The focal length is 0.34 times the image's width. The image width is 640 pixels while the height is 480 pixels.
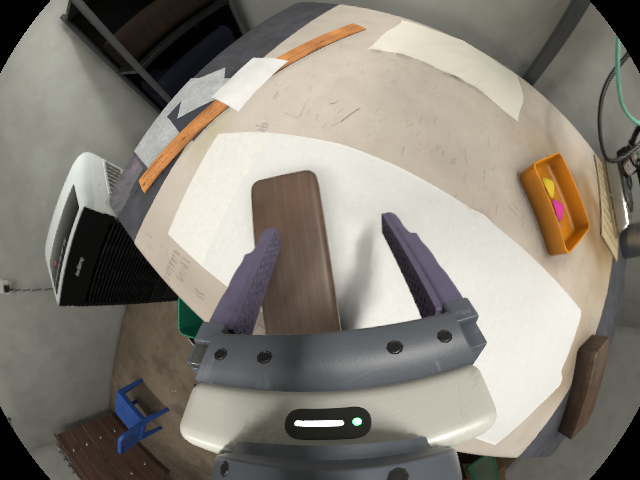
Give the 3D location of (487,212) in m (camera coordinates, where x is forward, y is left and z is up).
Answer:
(0.208, -0.204, 0.033)

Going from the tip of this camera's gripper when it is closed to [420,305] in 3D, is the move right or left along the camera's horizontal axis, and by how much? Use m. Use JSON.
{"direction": "right", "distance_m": 0.039}

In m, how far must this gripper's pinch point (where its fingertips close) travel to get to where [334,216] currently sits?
0.06

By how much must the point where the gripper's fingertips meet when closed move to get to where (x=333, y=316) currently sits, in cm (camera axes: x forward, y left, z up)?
(1.4, -0.4, -7.5)

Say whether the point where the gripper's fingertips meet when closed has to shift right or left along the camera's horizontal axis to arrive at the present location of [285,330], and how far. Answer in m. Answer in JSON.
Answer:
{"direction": "left", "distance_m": 0.039}

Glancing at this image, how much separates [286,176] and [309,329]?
0.482 ft

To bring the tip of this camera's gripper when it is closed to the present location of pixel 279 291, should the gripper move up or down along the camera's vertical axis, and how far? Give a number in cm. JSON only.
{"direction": "down", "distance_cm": 5.4}

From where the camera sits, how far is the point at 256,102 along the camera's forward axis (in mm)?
270

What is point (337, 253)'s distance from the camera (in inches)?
8.66

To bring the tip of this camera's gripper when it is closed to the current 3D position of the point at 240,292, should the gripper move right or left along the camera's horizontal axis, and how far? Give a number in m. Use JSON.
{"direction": "left", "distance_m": 0.047}

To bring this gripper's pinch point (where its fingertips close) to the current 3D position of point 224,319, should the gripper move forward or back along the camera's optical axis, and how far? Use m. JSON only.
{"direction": "back", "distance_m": 0.084}

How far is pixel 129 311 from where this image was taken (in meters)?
1.11

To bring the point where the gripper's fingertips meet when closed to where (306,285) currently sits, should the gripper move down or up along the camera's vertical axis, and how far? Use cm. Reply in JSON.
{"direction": "down", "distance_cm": 4.8}

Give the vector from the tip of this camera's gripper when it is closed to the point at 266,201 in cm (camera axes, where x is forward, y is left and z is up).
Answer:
(3.8, 6.0, 3.0)

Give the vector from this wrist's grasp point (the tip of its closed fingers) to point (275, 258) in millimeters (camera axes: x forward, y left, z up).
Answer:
(-16, 39, -21)

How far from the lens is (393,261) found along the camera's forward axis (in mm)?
212

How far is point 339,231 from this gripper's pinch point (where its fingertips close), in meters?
0.06

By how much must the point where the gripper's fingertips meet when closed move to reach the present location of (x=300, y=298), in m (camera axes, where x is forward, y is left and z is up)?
(0.019, 0.025, -0.060)

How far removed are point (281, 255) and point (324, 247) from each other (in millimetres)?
40

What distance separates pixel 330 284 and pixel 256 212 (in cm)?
9.9
